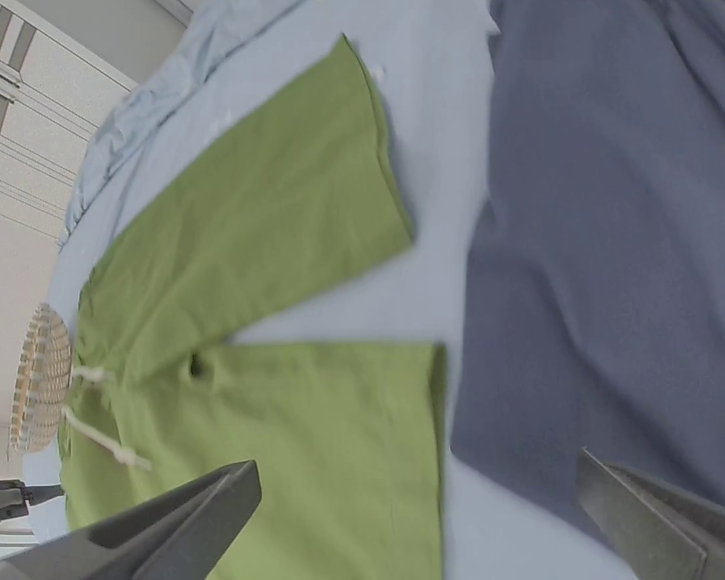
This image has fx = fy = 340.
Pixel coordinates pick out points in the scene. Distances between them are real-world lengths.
Operator: Can you measure the point at 291,322 to the point at 639,446? Answer in a sentence.
Robot: The estimated distance from the point at 639,446 to the point at 291,322 is 17.6 centimetres.
Operator: which of the point at 262,241 and the point at 407,267 does the camera see from farther away
Answer in a sentence.
Robot: Seen from the camera, of the point at 262,241 and the point at 407,267 the further one is the point at 262,241.
Operator: Looking at this photo, what's the depth of the point at 202,107? Answer in a sentence.
Robot: The range from the camera to the point at 202,107 is 47.3 centimetres.
